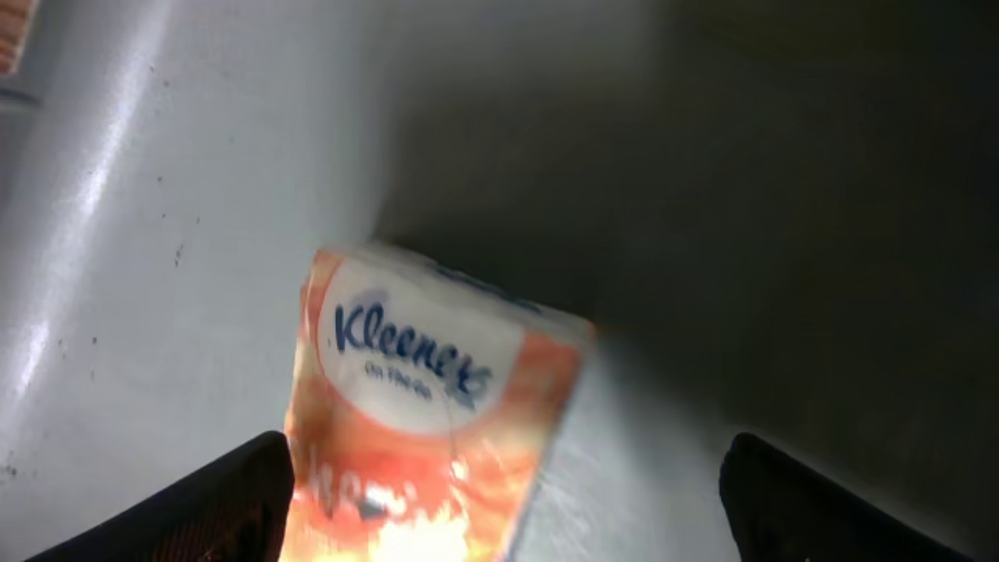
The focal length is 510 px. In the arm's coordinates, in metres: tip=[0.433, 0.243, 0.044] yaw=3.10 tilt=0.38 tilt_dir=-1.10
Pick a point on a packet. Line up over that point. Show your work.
Packet: pixel (439, 361)
Spot straight below the gripper: (499, 461)
Gap right in the picture: about -0.008 m
Gap up in the picture: about 0.023 m
Picture right, in the arm's axes = (cos(yaw), sin(yaw)) = (cos(3.10), sin(3.10)) = (-0.999, 0.042)
Picture up, in the arm's axes = (-sin(yaw), cos(yaw)) = (-0.042, -0.999)
Move = gap right * picture right + gap up * picture up = -0.008 * (-0.999, 0.042) + 0.023 * (-0.042, -0.999) = (0.007, -0.023) m
Target = tip + move = (0.433, 0.243) + (0.007, -0.023) = (0.440, 0.220) m
Distance to move = sqrt(0.007^2 + (-0.023)^2) = 0.024 m
Lined up to begin with (within 0.02 m)? 0.024 >= 0.02, so no
